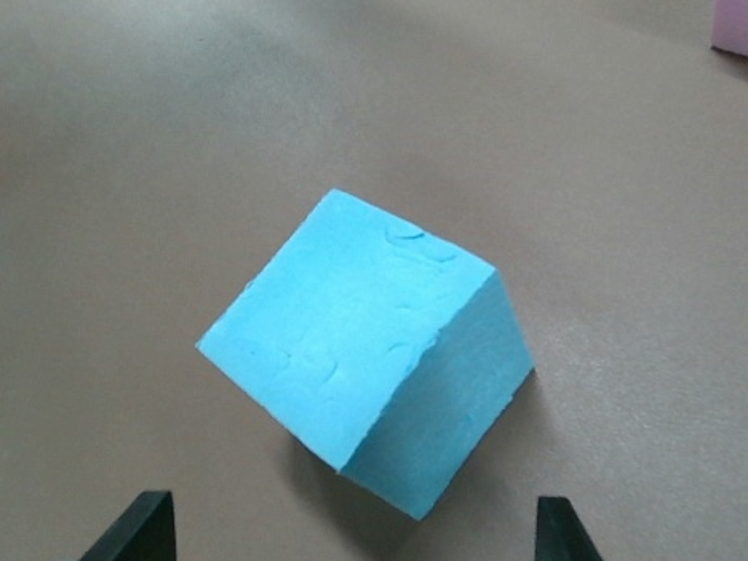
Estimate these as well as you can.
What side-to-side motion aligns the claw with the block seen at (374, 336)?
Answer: right: 0.4cm
